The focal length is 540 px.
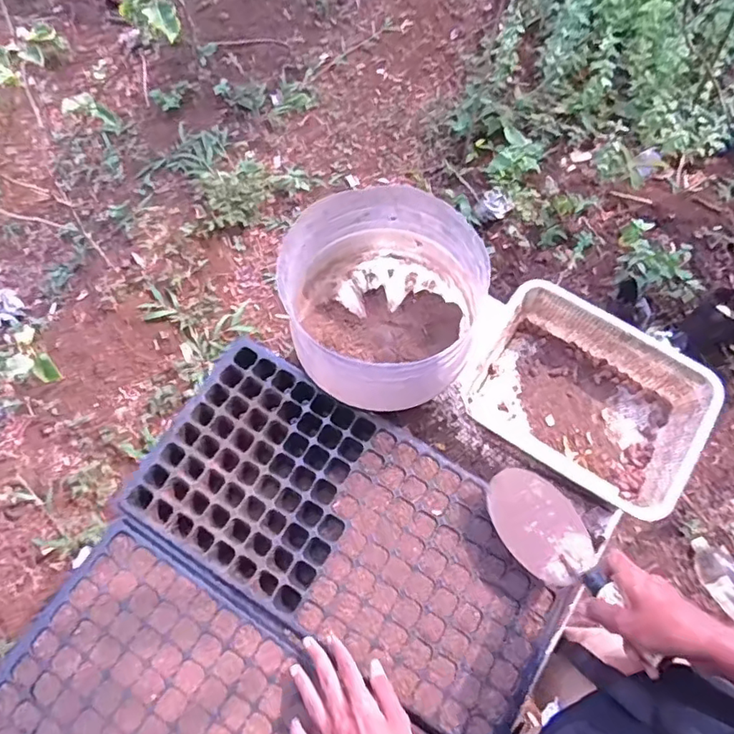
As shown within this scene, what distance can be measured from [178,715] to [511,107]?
71.66 inches

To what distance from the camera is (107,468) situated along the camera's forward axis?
1369 mm

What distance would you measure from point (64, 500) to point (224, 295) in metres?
0.696

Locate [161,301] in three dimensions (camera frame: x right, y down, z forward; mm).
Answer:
(-587, -187, 1550)

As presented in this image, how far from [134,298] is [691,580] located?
1.620 metres

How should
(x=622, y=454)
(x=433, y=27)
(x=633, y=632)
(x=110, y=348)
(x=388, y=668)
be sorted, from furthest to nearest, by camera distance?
(x=433, y=27), (x=110, y=348), (x=622, y=454), (x=388, y=668), (x=633, y=632)

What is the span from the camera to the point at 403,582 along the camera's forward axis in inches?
25.46

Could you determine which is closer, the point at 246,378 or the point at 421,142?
the point at 246,378

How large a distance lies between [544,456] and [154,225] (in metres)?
1.368

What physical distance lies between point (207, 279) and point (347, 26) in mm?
1227

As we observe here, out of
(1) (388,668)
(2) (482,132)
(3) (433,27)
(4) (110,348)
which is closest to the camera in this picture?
(1) (388,668)

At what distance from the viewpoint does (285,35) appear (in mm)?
2016

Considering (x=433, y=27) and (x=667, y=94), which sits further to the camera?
(x=433, y=27)

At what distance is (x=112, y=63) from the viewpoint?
2081 mm

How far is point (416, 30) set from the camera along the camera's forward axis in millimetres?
2118

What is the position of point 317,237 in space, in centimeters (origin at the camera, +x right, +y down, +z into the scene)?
(-6.1, -16.2, 67.9)

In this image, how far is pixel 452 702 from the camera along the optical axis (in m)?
0.603

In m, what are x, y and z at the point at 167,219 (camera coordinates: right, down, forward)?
(-0.603, -0.443, 1.636)

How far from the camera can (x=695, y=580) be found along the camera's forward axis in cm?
130.5

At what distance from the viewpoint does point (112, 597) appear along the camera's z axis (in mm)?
640

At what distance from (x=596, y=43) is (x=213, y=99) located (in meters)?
1.284

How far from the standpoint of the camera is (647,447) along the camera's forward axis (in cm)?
74.2

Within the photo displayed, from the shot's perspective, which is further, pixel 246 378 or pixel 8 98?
pixel 8 98
